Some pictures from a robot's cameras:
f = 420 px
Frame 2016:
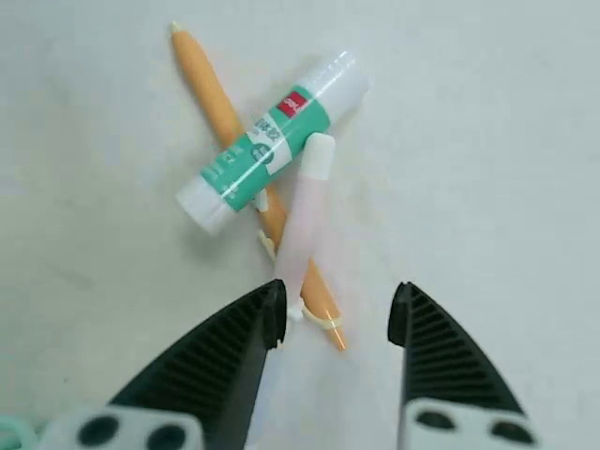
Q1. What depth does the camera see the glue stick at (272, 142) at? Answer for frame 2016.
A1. 14.8 centimetres

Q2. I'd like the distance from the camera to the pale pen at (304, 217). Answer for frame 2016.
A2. 15.9 centimetres

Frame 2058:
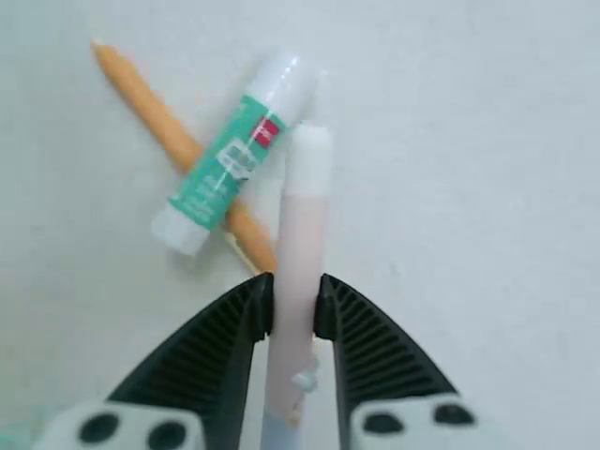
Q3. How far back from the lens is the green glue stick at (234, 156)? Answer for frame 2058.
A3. 15.9 centimetres

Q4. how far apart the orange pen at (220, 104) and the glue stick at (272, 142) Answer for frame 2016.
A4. 3.3 centimetres

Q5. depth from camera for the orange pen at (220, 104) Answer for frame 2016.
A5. 16.6 centimetres

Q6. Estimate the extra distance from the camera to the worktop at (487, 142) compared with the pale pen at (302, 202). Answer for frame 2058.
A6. 4.5 centimetres

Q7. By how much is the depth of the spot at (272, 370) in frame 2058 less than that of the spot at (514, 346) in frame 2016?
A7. 4.2 centimetres

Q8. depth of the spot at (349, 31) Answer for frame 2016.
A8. 16.5 centimetres

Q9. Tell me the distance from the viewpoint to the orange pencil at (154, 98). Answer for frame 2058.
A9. 17.0 centimetres

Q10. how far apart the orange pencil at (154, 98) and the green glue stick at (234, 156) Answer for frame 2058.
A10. 4.3 centimetres

